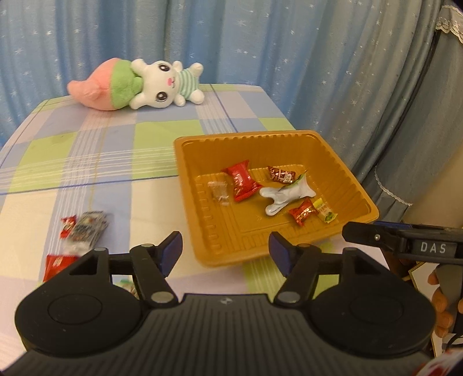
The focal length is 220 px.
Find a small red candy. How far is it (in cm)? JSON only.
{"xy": [246, 186], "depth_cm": 33.6}
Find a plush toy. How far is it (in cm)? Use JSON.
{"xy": [113, 84], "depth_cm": 41.2}
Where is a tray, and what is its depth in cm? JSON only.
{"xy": [230, 234], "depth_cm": 29.8}
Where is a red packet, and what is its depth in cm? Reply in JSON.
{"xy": [57, 263], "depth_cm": 19.8}
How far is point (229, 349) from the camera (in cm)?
4.1
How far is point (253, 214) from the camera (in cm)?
32.7
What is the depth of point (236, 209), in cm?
33.0
